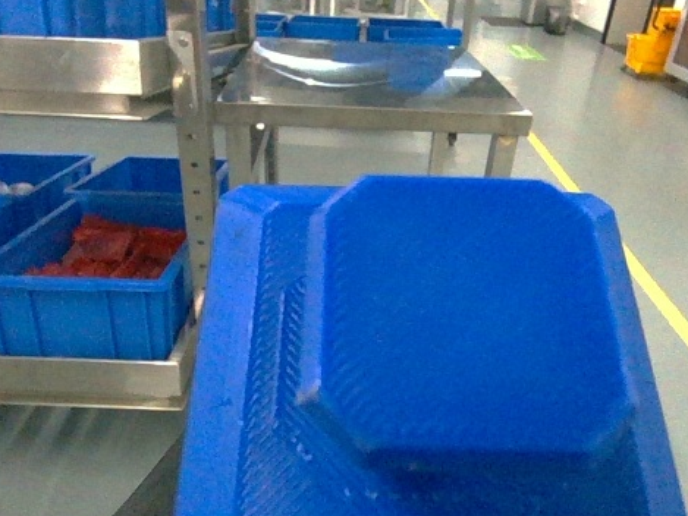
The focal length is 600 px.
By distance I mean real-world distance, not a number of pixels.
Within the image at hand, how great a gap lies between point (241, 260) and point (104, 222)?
1.45 meters

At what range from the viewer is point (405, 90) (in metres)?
1.13

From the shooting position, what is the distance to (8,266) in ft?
3.65

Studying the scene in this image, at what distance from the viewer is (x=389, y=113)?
3.349ft

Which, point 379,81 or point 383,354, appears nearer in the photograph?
point 383,354

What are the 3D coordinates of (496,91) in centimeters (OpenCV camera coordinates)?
(29.4, -32.2, 115.3)

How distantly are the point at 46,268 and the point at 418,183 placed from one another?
1268 mm

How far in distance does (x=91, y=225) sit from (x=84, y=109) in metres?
0.67

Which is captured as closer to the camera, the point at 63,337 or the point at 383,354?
the point at 383,354

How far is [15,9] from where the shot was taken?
29.55 inches

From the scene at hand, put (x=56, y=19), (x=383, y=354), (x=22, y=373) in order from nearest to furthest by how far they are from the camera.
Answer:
1. (x=383, y=354)
2. (x=56, y=19)
3. (x=22, y=373)

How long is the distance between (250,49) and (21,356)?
0.84 m

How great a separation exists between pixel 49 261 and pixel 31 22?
2.108 feet

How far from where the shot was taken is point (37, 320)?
1035 mm

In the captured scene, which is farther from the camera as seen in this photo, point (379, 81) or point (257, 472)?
point (379, 81)

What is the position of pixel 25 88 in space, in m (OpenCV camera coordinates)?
(-0.421, -0.225, 0.778)

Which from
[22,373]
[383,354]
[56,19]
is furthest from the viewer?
[22,373]

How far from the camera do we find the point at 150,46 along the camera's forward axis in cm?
81.5

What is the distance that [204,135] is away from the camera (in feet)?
3.16

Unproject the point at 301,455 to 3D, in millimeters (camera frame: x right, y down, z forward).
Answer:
(-5, 22, 64)

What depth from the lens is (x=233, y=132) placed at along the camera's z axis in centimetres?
103.2

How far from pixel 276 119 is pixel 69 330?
523mm

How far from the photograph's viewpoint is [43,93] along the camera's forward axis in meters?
0.79
